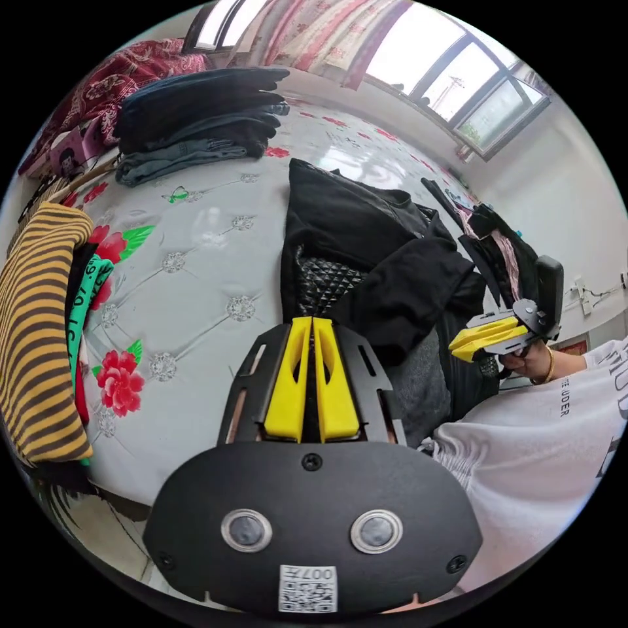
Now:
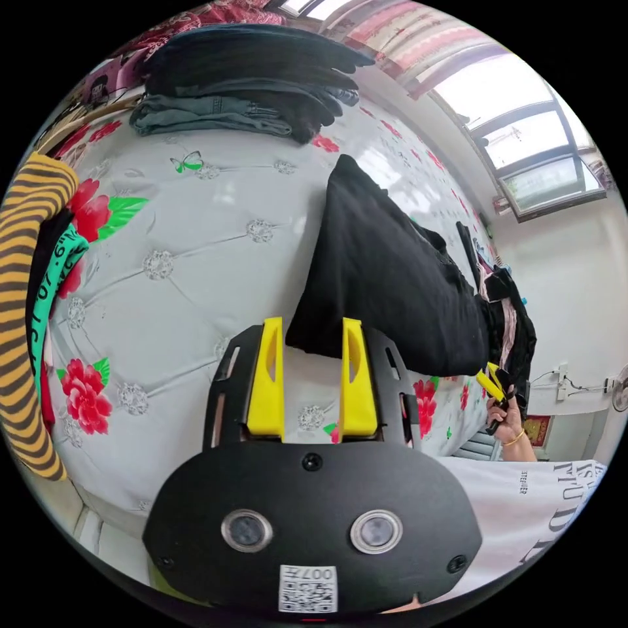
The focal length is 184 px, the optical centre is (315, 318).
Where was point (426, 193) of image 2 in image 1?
[383, 163]
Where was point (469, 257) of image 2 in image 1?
[444, 205]
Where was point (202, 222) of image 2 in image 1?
[199, 228]
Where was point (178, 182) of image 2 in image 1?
[174, 208]
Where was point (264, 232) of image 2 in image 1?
[246, 223]
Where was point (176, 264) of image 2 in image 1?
[186, 258]
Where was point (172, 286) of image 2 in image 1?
[186, 273]
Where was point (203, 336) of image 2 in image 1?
[216, 300]
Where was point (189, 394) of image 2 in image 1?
[210, 348]
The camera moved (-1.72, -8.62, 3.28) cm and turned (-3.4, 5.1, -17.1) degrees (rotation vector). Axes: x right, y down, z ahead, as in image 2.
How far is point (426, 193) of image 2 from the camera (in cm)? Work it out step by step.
Match in image 1: (383, 163)
Lens distortion: too large to triangulate
Depth ≈ 50.4 cm
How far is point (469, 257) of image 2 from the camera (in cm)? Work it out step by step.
Match in image 1: (444, 205)
Lens distortion: too large to triangulate
Depth ≈ 59.0 cm
